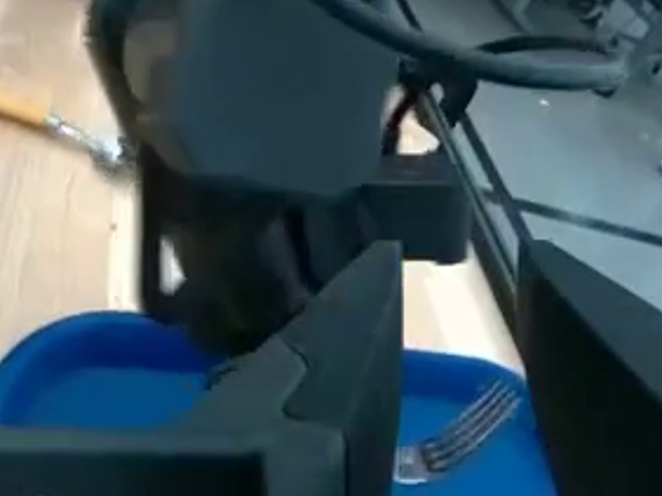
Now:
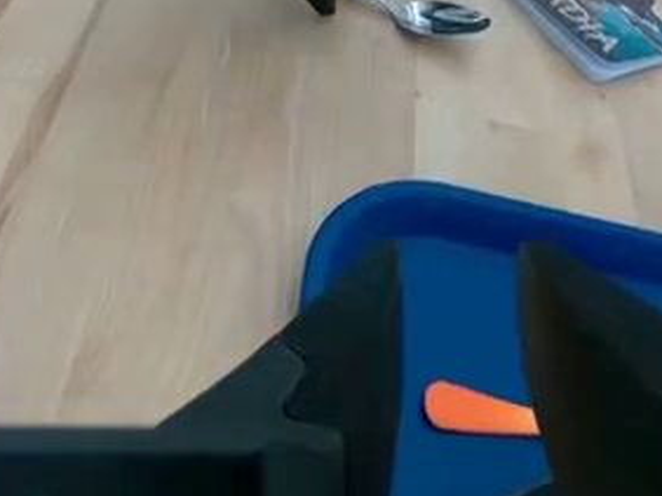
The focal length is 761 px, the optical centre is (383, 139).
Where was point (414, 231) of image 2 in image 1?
[103, 360]
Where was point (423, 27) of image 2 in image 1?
[120, 162]
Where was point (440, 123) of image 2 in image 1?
[133, 256]
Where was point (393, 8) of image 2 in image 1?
[90, 144]
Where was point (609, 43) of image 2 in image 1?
hidden
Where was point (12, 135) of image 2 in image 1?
out of view
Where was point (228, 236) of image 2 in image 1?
out of view
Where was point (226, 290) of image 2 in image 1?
out of view
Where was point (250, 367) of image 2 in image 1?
on the gripper
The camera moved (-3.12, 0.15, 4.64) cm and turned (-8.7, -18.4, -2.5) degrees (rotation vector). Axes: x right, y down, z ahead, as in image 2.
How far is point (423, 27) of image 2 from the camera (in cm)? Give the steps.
In image 1: (120, 162)
Lens distortion: small
Without the rotation = (120, 162) rotated by (8.7, 18.4, 2.5) degrees = (375, 41)
Shift in x = 375 − 423 = -48 px
Pixels from centre = 375 − 383 = -8 px
Depth = (focal length × move right − pixels from centre × move ahead) / shift = (761 × (-3.12) − (-8) × 4.64) / (-48) = (-2374.32 − (-37.12)) / (-48) = -2337.2 / (-48) = 48.7 cm
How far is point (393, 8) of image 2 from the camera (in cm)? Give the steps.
In image 1: (90, 144)
Lens distortion: small
Without the rotation = (90, 144) rotated by (8.7, 18.4, 2.5) degrees = (349, 23)
Shift in x = 349 − 393 = -44 px
Pixels from centre = 349 − 383 = -34 px
Depth = (focal length × move right − pixels from centre × move ahead) / shift = (761 × (-3.12) − (-34) × 4.64) / (-44) = (-2374.32 − (-157.76)) / (-44) = -2216.56 / (-44) = 50.4 cm
